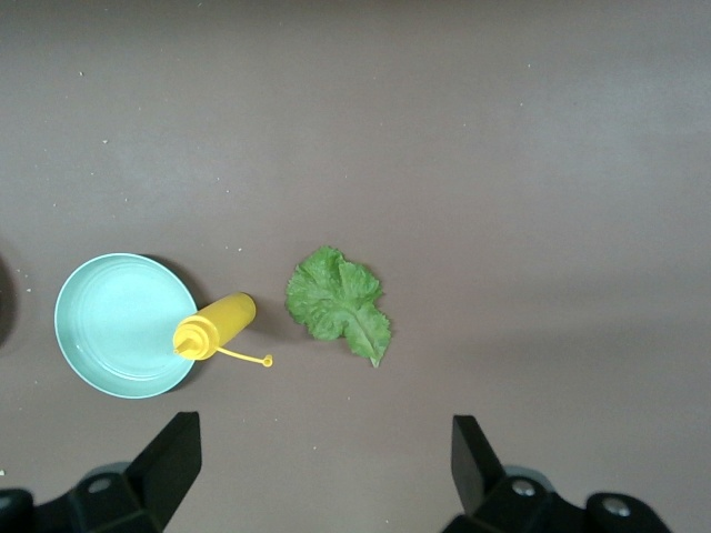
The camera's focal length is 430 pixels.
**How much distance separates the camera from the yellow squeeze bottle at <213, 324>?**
Looks like 443 millimetres.

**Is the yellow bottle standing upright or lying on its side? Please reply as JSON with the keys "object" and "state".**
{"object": "yellow bottle", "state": "lying on its side"}

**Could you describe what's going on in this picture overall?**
A turquoise plate, a yellow squeeze bottle and a ruffled green leaf sit on a plain grayish surface dotted with tiny white specks. The bottle lies at the plate's right edge, with the leaf off to its right. Two black gripper parts reach in from the bottom of the view.

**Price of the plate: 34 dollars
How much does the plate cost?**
34 dollars

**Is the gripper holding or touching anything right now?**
No, the gripper isn't holding or touching any of the objects.

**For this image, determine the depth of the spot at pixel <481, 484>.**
It's roughly 114 millimetres from the lens.

